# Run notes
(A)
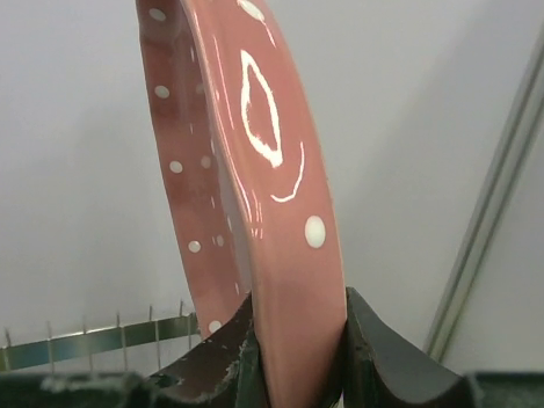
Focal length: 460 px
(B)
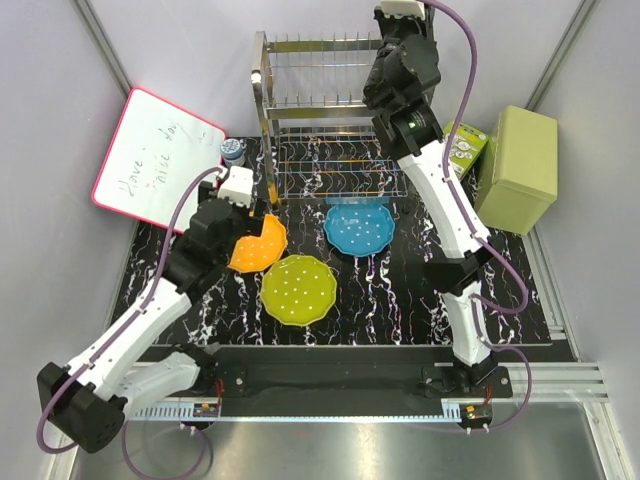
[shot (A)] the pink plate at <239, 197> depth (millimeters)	94
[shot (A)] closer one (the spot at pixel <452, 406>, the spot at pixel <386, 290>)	spot at pixel <452, 406>
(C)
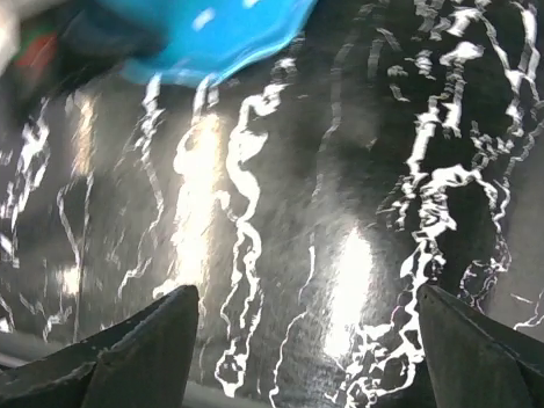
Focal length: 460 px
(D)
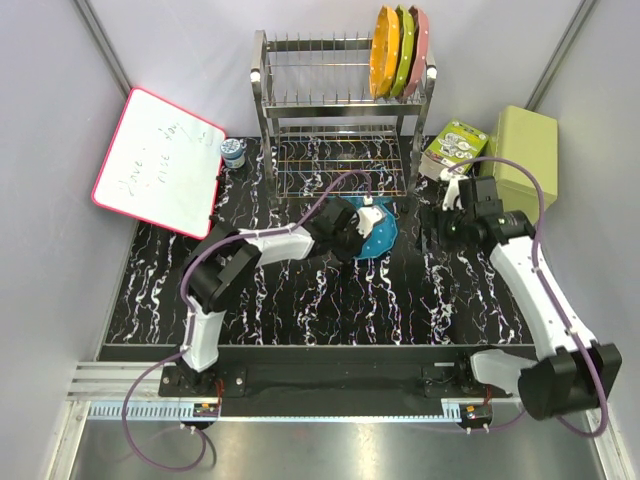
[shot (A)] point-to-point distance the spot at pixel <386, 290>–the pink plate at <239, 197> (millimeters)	577
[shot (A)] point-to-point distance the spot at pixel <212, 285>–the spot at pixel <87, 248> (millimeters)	239
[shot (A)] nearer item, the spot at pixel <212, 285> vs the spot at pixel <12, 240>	spot at pixel <212, 285>
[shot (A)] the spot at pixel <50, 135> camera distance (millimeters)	371
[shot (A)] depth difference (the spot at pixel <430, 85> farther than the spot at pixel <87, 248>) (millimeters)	77
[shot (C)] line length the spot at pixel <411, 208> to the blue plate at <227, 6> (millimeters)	178
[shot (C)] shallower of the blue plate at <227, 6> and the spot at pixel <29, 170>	blue plate at <227, 6>
